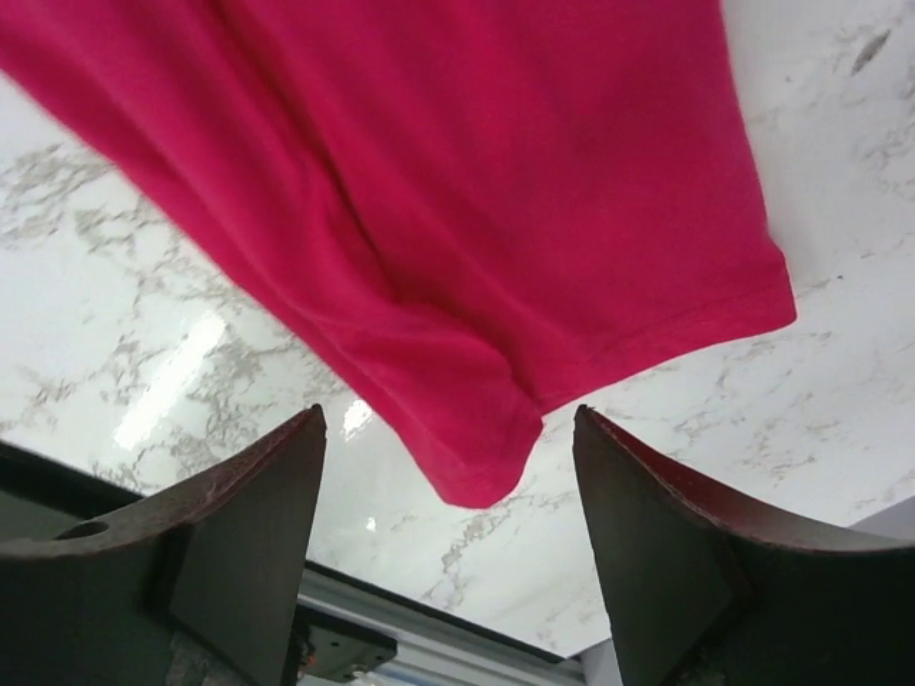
The red cloth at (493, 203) is positioned to the gripper's right.
In the gripper's forward direction, the gap from the tips to the red cloth measures 8.3 cm.
